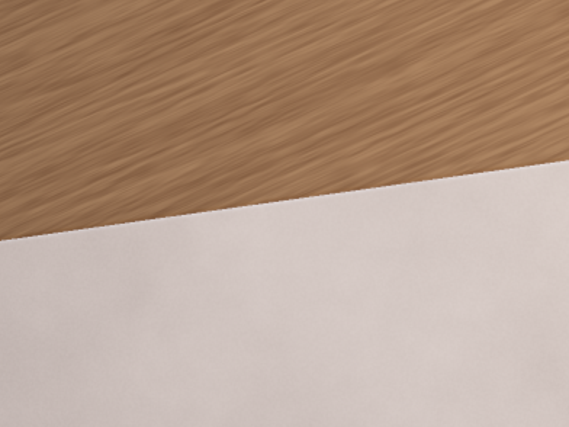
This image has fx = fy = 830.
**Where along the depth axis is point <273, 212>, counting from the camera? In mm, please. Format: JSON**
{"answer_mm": 276}

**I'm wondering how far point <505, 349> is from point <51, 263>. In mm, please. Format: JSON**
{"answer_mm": 153}

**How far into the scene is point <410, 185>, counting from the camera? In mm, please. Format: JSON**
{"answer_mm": 271}

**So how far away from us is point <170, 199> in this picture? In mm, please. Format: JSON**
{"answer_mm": 282}

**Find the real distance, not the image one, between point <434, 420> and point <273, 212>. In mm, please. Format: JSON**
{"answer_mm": 86}

